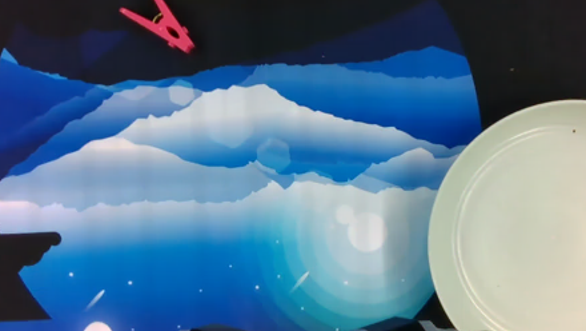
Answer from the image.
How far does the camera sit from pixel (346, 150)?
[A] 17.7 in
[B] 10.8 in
A
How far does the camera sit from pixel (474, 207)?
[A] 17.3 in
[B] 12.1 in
A
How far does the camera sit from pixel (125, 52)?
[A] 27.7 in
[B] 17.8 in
B
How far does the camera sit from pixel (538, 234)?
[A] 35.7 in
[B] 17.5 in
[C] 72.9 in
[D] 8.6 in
B
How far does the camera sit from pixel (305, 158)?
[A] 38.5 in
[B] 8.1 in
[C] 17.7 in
C
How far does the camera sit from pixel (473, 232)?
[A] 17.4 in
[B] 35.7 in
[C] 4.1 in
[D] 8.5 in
A
